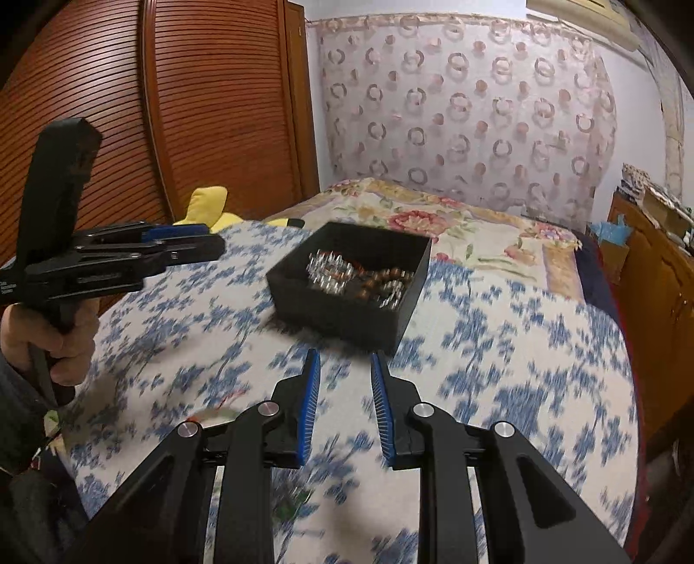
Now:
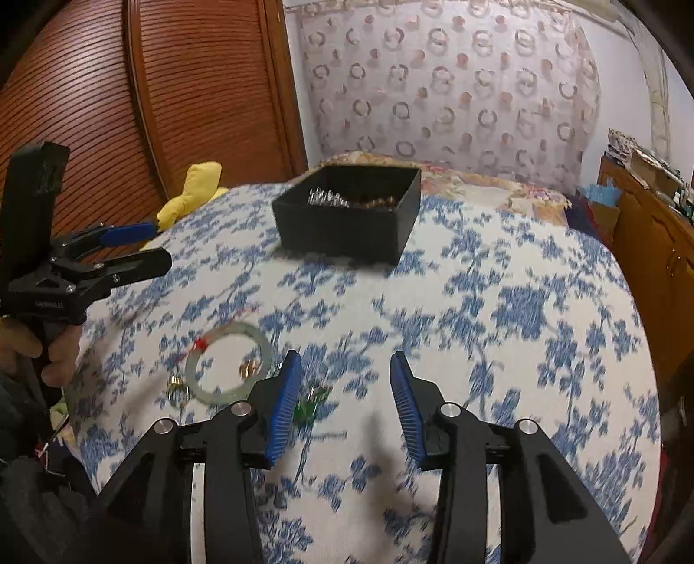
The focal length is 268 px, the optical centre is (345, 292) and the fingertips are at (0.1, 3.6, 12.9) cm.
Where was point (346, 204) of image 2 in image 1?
[348, 272]
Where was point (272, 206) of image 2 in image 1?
[267, 274]
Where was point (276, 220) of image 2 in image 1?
[271, 292]
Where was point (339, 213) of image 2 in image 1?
[338, 302]
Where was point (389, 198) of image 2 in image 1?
[395, 269]
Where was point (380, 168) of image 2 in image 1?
[388, 232]
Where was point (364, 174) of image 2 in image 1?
[371, 236]
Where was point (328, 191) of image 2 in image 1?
[329, 254]
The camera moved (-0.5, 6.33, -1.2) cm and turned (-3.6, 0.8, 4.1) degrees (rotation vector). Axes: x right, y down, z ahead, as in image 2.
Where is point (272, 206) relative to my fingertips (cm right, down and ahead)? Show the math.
Same point in image 1: (267, 274)
Lens distortion: too large to triangulate
Depth ≈ 25.1 cm
Right of the camera ≈ -7.4 cm
Down from the camera ≈ -8.6 cm
From the fingertips = (right, down, depth) - fingertips = (-7.4, -8.6, 25.1) - (0.1, 3.6, 12.9) = (-7.5, -12.2, 12.2) cm
Would closing now pinch that exact spot? no
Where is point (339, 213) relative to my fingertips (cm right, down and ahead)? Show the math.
Same point in image 1: (338, 302)
Lens distortion: small
Without the rotation = (338, 302) rotated by (3.6, -0.8, -4.1) degrees = (334, 286)
Disparity in y = 286 - 213 = 73 px
Pixels from centre = 286 - 292 = -6 px
Depth = (focal length · move down - pixels from centre · move ahead) / disparity = (268 · 6.33 - (-6) · (-1.2)) / 73 = (1696.44 - 7.2) / 73 = 1689.24 / 73 = 23.1 cm
Right of the camera ≈ -0.5 cm
Down from the camera ≈ -7.1 cm
From the fingertips = (right, down, depth) - fingertips = (-0.5, -7.1, 23.1) - (0.1, 3.6, 12.9) = (-0.6, -10.7, 10.2) cm
Would closing now pinch that exact spot? no
